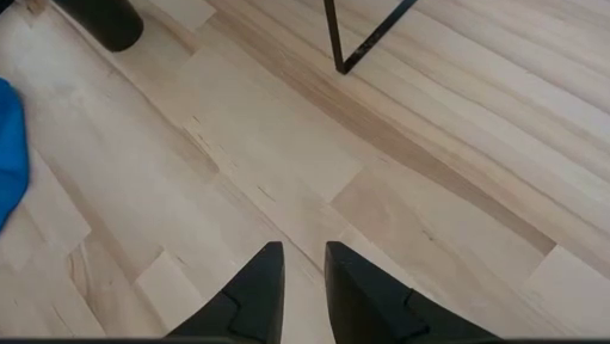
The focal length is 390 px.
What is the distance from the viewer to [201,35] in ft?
1.51

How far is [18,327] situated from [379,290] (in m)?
0.44

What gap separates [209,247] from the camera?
35.8cm

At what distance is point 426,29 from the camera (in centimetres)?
40.8

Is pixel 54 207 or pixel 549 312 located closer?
pixel 549 312

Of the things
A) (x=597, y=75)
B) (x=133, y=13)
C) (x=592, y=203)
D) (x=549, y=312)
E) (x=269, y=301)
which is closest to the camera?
(x=269, y=301)

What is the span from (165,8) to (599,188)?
1.621 feet

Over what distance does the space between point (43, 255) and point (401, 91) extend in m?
0.41

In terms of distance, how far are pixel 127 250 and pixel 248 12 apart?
300 millimetres

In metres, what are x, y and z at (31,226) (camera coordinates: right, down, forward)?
(-0.303, 0.060, 0.403)

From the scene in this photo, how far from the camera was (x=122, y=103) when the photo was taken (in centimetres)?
44.5

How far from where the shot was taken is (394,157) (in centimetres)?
36.1

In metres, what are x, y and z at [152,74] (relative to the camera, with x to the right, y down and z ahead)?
(-0.182, -0.115, 0.453)

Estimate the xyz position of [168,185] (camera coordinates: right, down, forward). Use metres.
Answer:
(-0.141, 0.014, 0.391)

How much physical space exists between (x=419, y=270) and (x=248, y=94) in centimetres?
24.3

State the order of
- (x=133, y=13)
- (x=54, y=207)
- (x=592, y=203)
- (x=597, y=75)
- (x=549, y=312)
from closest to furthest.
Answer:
1. (x=549, y=312)
2. (x=592, y=203)
3. (x=597, y=75)
4. (x=54, y=207)
5. (x=133, y=13)

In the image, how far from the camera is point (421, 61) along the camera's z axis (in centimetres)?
39.4

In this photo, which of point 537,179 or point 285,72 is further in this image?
point 285,72

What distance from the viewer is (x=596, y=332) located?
0.28 meters

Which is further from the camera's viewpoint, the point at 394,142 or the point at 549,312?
the point at 394,142

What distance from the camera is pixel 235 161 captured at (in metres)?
0.39

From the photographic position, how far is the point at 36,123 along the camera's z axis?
0.46 m

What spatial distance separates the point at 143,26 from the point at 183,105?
0.14 meters
